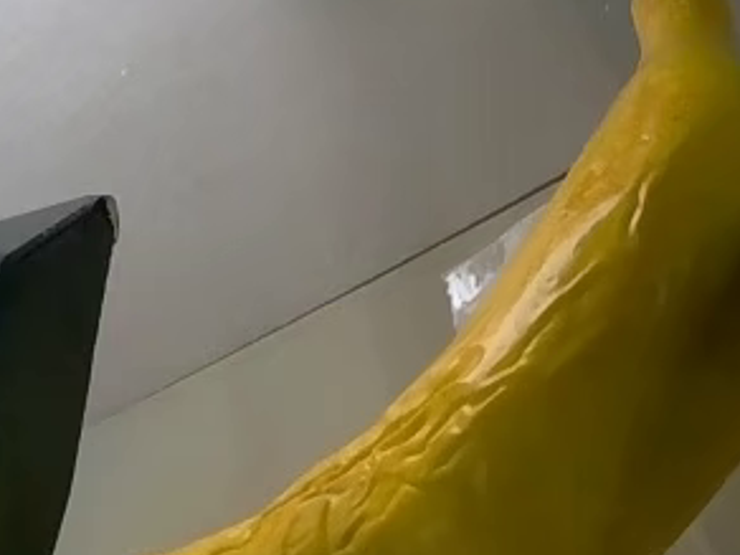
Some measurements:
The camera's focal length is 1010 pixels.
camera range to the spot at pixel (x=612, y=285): 9.6 cm
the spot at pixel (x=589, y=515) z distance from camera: 9.8 cm
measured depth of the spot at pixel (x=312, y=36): 20.3 cm
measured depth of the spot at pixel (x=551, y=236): 10.3 cm
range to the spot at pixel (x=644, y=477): 9.9 cm
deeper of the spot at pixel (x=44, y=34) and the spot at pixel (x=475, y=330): the spot at pixel (x=44, y=34)
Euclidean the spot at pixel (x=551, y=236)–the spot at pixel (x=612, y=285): 0.9 cm
